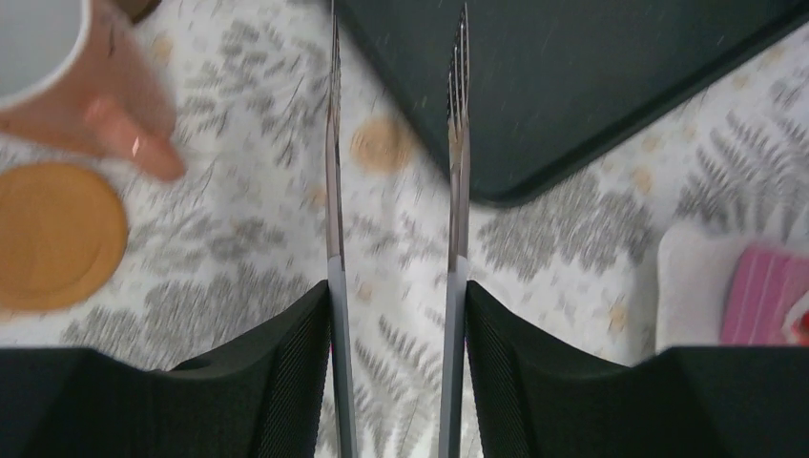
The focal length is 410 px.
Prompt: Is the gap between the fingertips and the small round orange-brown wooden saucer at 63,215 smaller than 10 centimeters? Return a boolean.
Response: False

